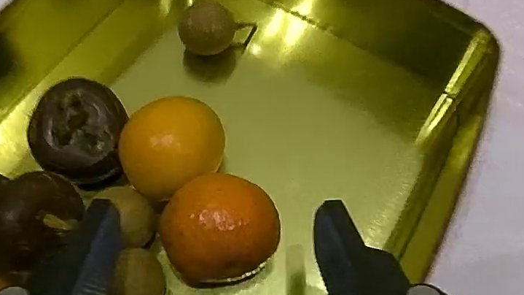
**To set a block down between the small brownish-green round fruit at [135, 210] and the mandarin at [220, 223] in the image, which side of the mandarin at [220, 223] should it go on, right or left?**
left

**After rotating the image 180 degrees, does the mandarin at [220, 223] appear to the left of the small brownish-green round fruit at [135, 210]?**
yes

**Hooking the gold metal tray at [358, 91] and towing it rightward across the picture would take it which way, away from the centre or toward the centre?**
away from the centre

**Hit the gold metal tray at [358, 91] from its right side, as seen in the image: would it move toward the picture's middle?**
yes

